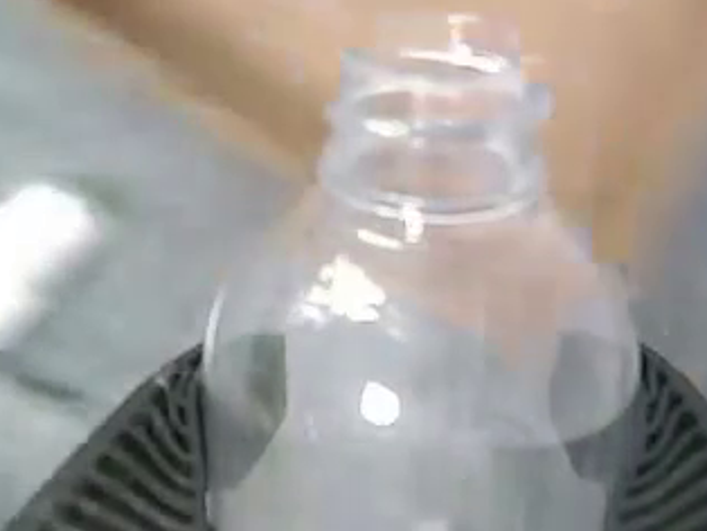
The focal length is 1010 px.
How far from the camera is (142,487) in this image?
0.105 m

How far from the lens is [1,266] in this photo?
0.884ft

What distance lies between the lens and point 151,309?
0.894 feet

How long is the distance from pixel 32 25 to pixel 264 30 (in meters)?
0.060

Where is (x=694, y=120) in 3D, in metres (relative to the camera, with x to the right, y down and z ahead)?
(0.100, -0.043, 0.288)

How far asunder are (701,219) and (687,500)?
0.648 ft

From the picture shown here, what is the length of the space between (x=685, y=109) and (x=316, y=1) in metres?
0.112

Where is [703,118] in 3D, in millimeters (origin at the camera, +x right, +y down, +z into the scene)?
(103, -43, 289)

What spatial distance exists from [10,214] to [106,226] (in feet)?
0.077

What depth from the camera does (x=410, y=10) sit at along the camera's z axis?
28.9cm

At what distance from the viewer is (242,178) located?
27.6 cm

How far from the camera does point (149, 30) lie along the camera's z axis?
28.0 cm

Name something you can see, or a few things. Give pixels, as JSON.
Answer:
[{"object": "clear bottle", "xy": [415, 392]}]

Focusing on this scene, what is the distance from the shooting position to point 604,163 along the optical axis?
28.6 cm

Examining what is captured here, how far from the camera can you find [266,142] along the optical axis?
0.915ft
